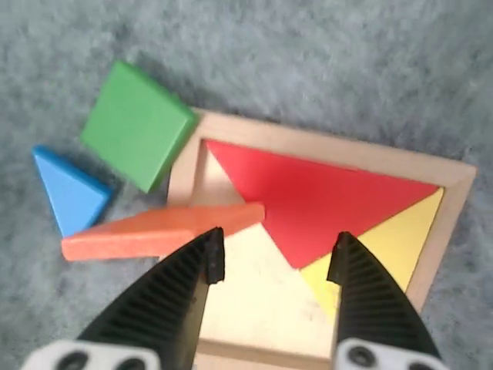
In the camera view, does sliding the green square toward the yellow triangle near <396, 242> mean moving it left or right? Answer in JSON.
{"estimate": "right"}
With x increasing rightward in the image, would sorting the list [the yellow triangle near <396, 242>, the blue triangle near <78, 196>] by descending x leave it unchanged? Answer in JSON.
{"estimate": "yes"}
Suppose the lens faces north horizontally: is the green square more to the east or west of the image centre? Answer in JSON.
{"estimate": "west"}
